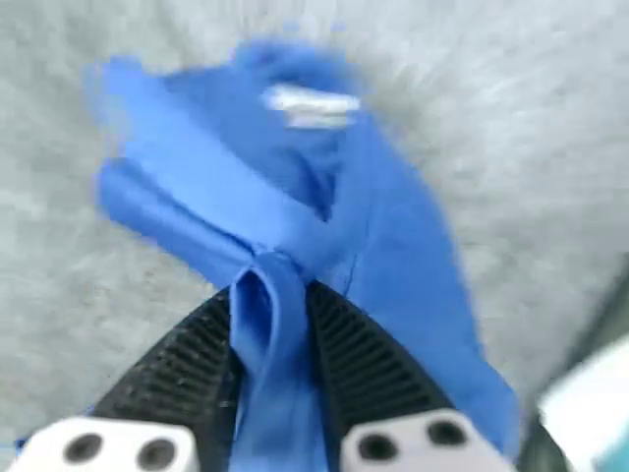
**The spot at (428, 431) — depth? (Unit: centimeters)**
Roughly 8 centimeters from the viewpoint.

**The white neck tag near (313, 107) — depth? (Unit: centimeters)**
Roughly 16 centimeters from the viewpoint.

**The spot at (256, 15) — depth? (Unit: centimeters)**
Roughly 16 centimeters from the viewpoint.

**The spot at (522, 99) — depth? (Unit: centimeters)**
Roughly 17 centimeters from the viewpoint.

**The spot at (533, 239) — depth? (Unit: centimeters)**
Roughly 19 centimeters from the viewpoint.

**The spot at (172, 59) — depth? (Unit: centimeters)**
Roughly 17 centimeters from the viewpoint.

